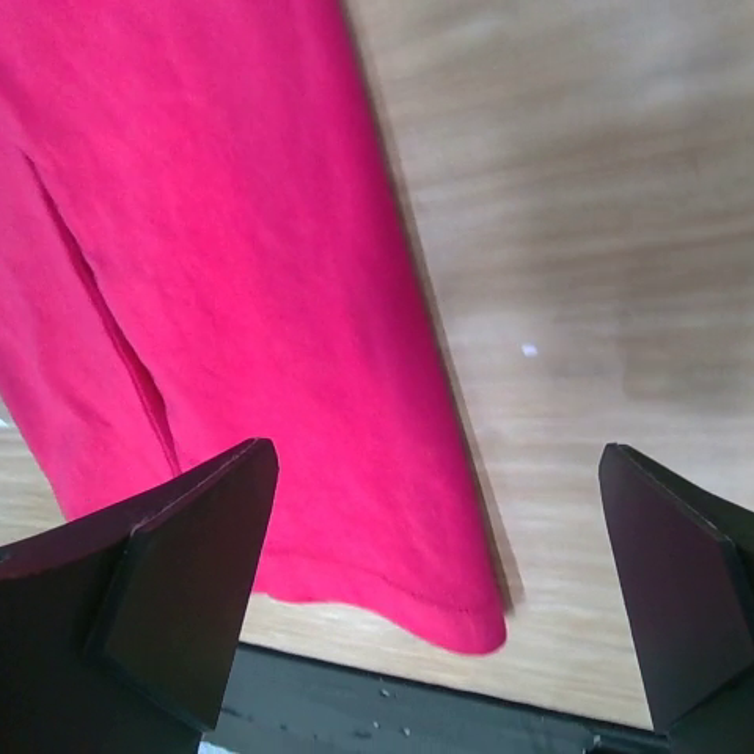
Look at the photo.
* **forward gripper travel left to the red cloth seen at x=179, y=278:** 7.4 centimeters.
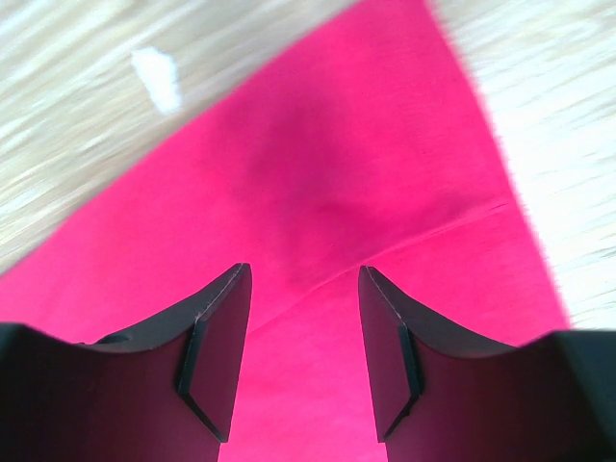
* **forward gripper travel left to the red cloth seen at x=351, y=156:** 5.1 centimeters.
